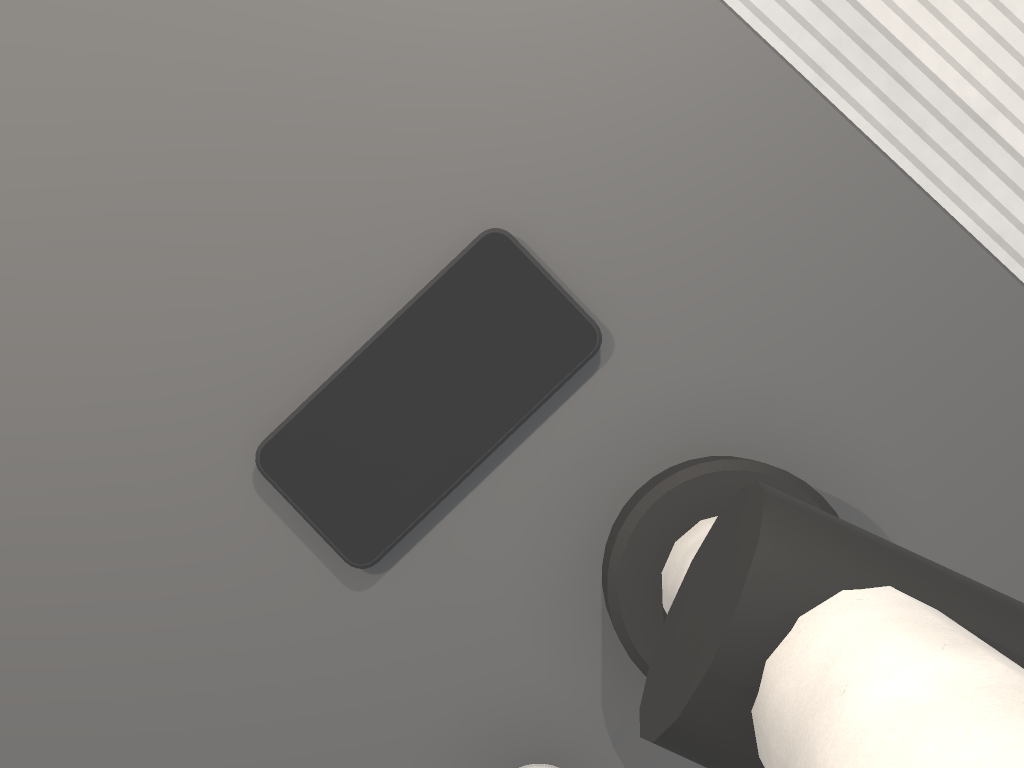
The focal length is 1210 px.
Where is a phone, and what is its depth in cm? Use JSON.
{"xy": [428, 398], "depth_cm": 49.8}
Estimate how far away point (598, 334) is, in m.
0.50
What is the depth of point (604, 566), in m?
0.49
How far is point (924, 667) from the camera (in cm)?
22.8
